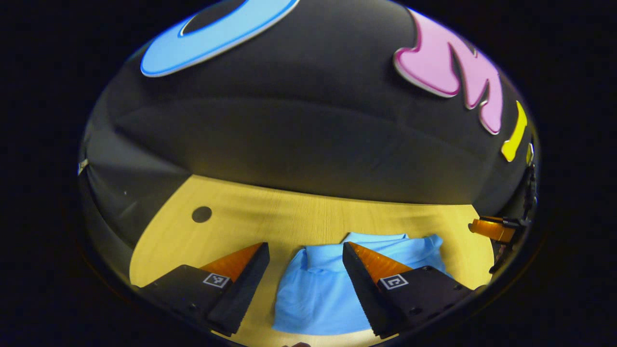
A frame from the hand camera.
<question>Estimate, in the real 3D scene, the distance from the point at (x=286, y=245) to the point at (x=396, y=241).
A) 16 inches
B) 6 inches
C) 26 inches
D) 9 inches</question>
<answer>D</answer>
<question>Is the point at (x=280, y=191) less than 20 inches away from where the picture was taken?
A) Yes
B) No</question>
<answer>A</answer>
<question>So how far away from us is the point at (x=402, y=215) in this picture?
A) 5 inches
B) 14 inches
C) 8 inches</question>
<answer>B</answer>
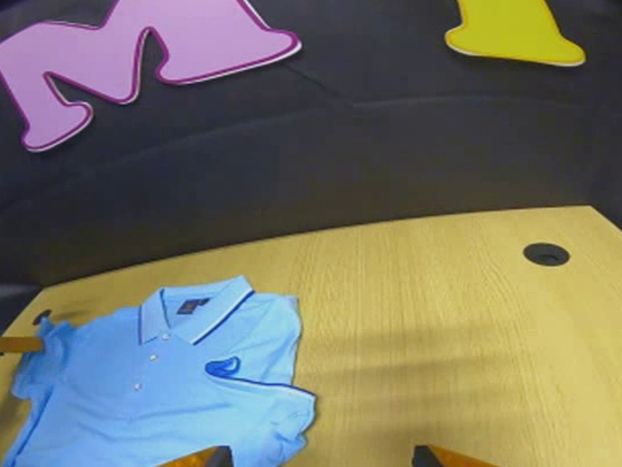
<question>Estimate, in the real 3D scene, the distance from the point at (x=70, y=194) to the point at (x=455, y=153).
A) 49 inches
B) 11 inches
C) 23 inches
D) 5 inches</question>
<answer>C</answer>
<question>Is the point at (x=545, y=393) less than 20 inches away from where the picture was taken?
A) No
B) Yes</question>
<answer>B</answer>
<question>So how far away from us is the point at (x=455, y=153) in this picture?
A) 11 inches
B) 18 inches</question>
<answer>B</answer>
